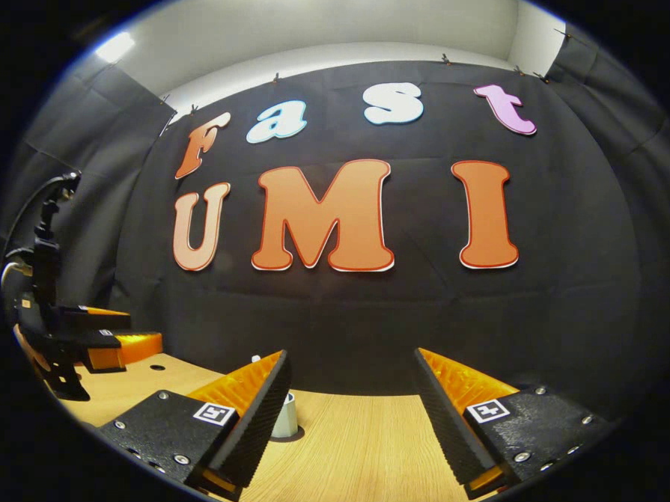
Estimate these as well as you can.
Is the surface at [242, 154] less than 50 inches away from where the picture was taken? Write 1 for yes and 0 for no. 1
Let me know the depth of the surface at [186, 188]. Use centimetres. I'd estimate 74.9 centimetres.
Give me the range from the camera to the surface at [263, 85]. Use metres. That's 0.764 metres.
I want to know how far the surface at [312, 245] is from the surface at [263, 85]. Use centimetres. Estimated: 85.9 centimetres.
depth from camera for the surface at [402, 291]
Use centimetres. The surface at [402, 291] sits about 49.0 centimetres away.
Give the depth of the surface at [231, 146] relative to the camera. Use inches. The camera is 28.3 inches from the surface at [231, 146].
